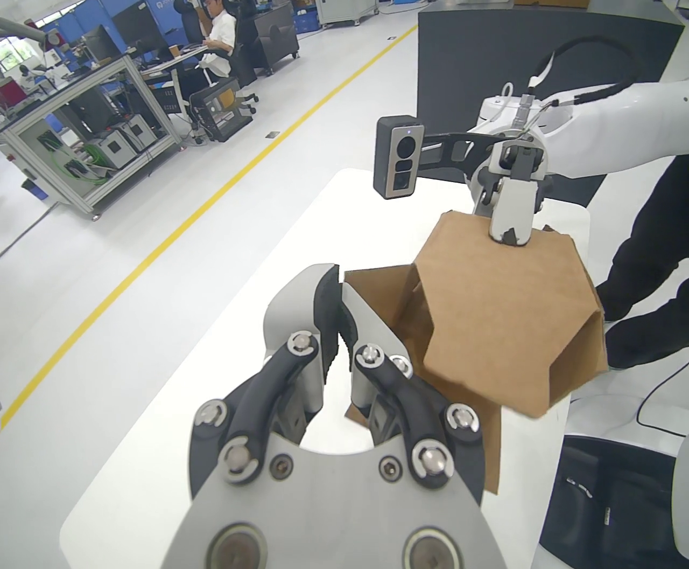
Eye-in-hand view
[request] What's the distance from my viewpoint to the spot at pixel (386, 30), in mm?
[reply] Approximately 3736 millimetres.
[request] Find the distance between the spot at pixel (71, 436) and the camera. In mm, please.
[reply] Approximately 1173 millimetres.
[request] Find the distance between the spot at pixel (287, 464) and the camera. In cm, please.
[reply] Approximately 6.8 centimetres.
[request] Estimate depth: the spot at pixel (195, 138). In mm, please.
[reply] Approximately 2582 millimetres.
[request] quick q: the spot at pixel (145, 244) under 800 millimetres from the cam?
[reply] No.
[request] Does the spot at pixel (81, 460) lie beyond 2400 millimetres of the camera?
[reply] No.
